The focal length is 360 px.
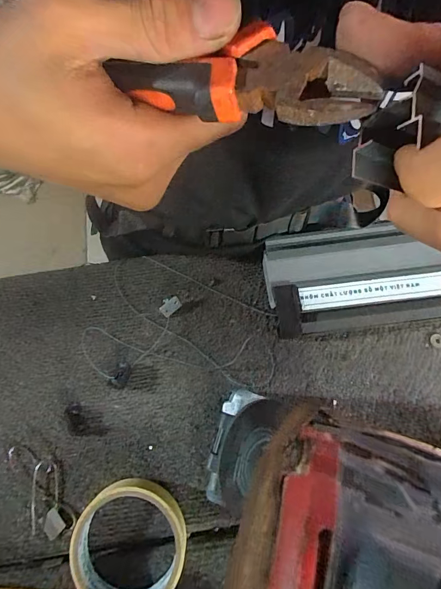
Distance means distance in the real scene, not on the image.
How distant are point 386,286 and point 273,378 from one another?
0.141 meters

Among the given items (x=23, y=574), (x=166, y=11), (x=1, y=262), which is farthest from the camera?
(x=1, y=262)

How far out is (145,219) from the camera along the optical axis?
0.349 meters

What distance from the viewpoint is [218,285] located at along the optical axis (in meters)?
0.376

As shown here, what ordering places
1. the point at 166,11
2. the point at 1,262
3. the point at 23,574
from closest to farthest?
the point at 166,11
the point at 23,574
the point at 1,262

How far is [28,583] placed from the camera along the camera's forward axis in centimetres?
29.9

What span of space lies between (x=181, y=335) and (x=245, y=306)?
7.2cm

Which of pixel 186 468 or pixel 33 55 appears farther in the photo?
pixel 186 468

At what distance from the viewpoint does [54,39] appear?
11.5 centimetres

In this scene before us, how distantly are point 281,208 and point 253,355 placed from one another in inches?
5.66

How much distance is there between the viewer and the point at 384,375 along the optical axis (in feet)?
1.172

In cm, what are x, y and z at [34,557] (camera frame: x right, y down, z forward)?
(-15.5, 21.6, 30.7)

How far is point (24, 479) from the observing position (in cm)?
32.2

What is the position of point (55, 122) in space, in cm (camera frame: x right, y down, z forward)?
(-6.2, -6.4, 12.8)

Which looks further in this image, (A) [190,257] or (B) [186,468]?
(A) [190,257]

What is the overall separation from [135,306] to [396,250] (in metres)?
0.265

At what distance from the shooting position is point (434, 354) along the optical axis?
364mm

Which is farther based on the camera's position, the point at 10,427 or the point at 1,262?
the point at 1,262

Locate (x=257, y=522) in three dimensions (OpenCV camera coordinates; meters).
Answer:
(0.007, 0.046, 0.077)

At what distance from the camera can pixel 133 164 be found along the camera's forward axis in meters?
0.133

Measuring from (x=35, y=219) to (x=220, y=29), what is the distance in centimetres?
171.3

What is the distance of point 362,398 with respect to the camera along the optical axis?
1.149ft

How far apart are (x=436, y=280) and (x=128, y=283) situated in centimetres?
30.5
